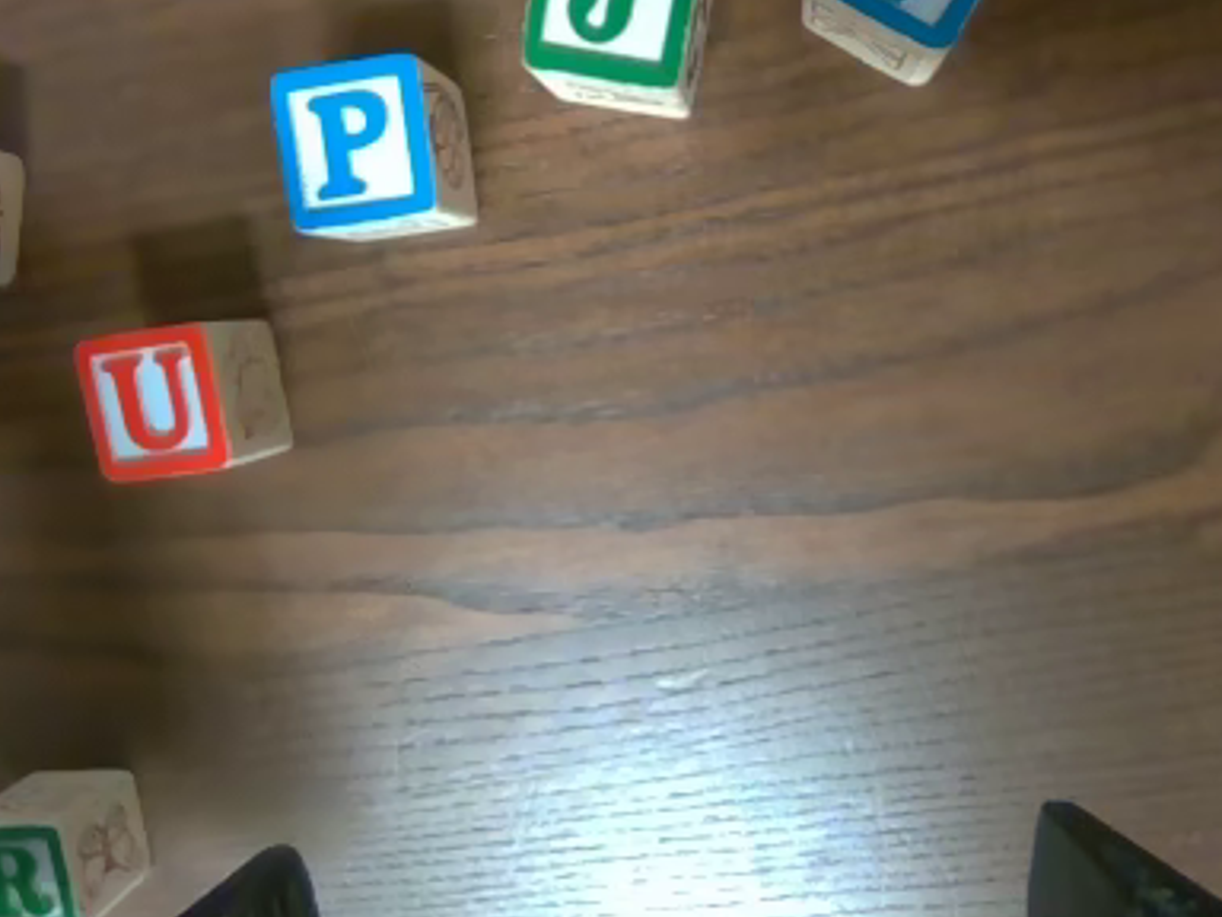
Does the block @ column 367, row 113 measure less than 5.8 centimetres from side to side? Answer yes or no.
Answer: yes
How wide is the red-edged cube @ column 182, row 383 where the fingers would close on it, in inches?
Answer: 1.6 inches
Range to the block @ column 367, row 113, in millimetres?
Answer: 196 millimetres
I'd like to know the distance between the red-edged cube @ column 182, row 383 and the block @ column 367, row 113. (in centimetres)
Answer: 6.7 centimetres
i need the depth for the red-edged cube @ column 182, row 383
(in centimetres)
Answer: 21.2 centimetres
